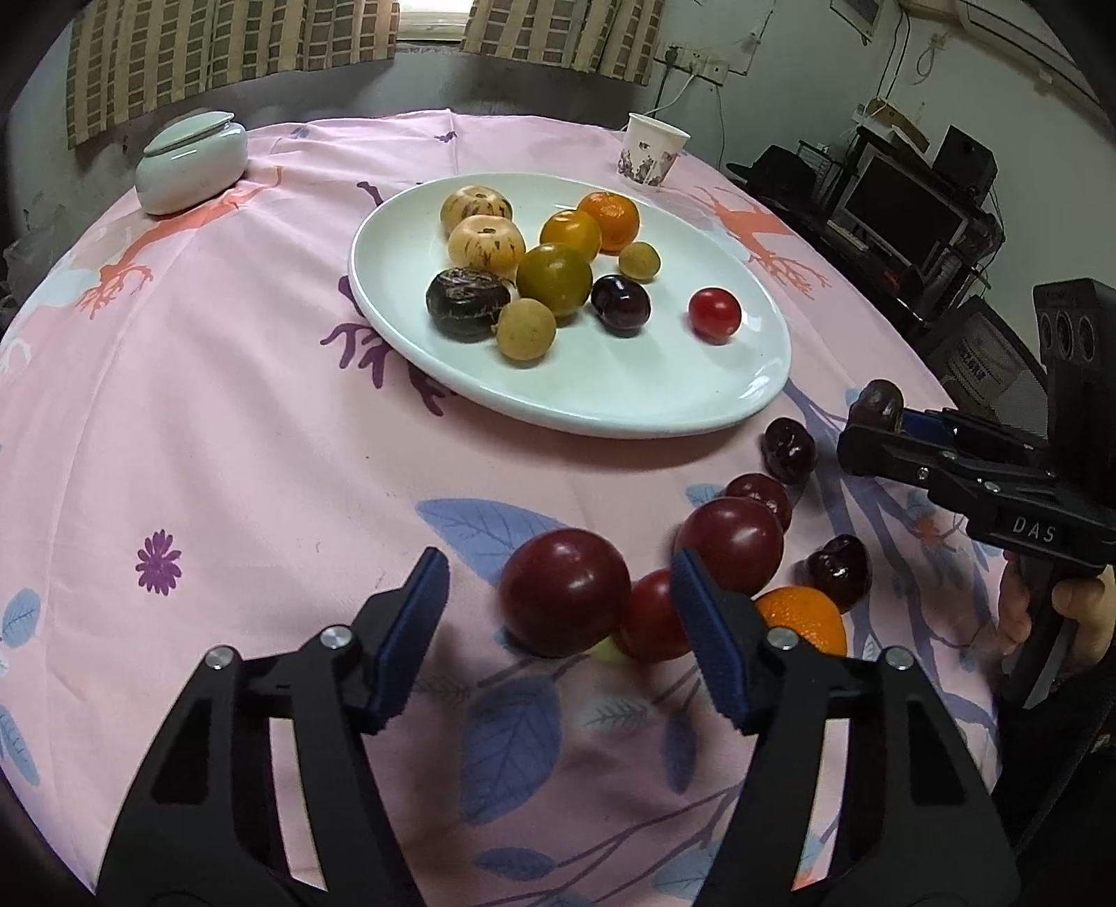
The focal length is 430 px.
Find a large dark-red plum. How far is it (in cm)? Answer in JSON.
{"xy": [565, 594], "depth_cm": 11.0}
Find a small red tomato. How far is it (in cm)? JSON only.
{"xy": [651, 618], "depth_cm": 11.9}
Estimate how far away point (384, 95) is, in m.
0.716
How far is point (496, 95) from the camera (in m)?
0.813
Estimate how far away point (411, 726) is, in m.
0.100
